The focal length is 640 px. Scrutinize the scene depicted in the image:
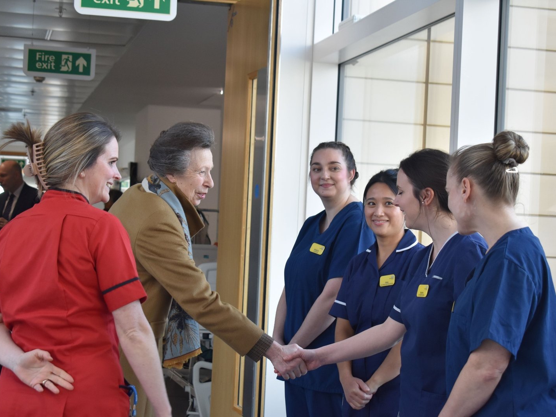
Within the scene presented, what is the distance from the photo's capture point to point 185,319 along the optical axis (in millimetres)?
2289

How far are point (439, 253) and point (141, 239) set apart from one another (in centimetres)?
94

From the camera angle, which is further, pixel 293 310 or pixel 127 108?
pixel 127 108

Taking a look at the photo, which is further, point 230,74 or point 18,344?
point 230,74

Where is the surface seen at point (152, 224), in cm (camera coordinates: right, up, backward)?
(-40, -5, -207)

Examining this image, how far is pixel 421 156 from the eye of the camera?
213 centimetres

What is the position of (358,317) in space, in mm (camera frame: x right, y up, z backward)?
(316, -429, -2530)

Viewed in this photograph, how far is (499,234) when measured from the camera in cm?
162

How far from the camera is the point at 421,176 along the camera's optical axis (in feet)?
6.90

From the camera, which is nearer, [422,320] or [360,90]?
[422,320]

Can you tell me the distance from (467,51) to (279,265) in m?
1.80

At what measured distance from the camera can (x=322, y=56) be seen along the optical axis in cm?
384

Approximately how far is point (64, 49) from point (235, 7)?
2417 millimetres

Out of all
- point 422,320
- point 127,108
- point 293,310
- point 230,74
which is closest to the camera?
point 422,320

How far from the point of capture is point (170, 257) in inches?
81.8

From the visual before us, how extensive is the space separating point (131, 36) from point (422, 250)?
5.47m

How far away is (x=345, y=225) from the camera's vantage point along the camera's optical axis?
2.80 meters

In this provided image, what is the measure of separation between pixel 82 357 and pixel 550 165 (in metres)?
1.68

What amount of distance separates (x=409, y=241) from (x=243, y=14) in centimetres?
232

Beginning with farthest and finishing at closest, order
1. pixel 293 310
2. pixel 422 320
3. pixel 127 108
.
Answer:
1. pixel 127 108
2. pixel 293 310
3. pixel 422 320

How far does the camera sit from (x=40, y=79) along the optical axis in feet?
29.2

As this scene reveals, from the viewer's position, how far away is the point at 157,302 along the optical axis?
2.16 m

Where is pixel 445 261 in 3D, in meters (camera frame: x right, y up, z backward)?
(0.50, -0.16, -1.90)
